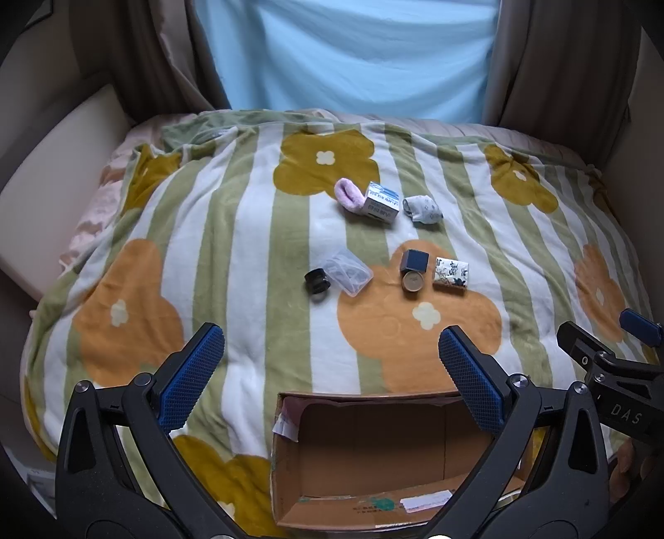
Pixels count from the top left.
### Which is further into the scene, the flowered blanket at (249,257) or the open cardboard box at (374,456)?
flowered blanket

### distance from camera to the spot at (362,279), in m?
0.428

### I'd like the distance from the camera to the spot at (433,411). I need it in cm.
30.0

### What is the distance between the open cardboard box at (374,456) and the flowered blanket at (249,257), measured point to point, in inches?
14.7

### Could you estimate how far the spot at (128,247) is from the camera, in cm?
38.1

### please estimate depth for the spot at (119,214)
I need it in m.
0.434

